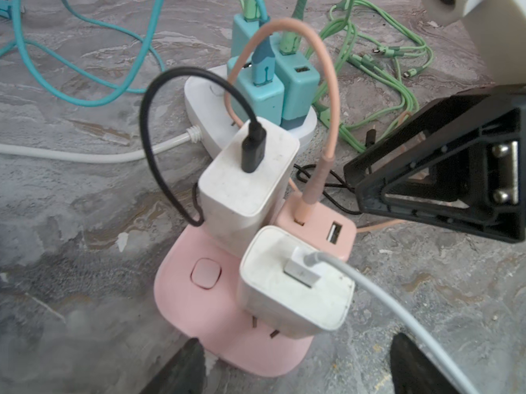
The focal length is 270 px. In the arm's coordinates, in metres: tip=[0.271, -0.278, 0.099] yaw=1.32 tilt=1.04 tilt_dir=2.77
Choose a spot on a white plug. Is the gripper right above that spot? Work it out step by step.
White plug: at (295, 298)
Spot straight below the gripper: (270, 360)
Offset right in the picture ≈ 0.001 m
Offset up in the picture ≈ 0.018 m
Picture right, in the arm's axes = (cos(yaw), sin(yaw)) = (cos(1.32), sin(1.32)) = (0.248, 0.969)
Picture up, in the arm's axes = (-sin(yaw), cos(yaw)) = (-0.969, 0.248)
Move = offset right · picture right + offset up · picture up = 0.001 · (0.248, 0.969) + 0.018 · (-0.969, 0.248) = (-0.017, 0.005) m
Goal = tip + move = (0.271, -0.278) + (-0.017, 0.005) = (0.254, -0.273) m
Distance to move = √((-0.017)² + 0.005²) = 0.018 m
Lined up (within 0.02 m)? 0.018 < 0.02, so yes
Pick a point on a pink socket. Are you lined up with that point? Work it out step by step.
Pink socket: at (188, 302)
Spot straight below the gripper: (270, 360)
Offset right in the picture ≈ -0.048 m
Offset up in the picture ≈ 0.026 m
Picture right, in the arm's axes = (cos(yaw), sin(yaw)) = (cos(1.32), sin(1.32)) = (0.248, 0.969)
Picture up, in the arm's axes = (-sin(yaw), cos(yaw)) = (-0.969, 0.248)
Move = offset right · picture right + offset up · picture up = -0.048 · (0.248, 0.969) + 0.026 · (-0.969, 0.248) = (-0.037, -0.040) m
Goal = tip + move = (0.271, -0.278) + (-0.037, -0.040) = (0.234, -0.318) m
Distance to move = √((-0.037)² + (-0.040)²) = 0.054 m
Lined up (within 0.02 m)? 0.054 ≥ 0.02, so no
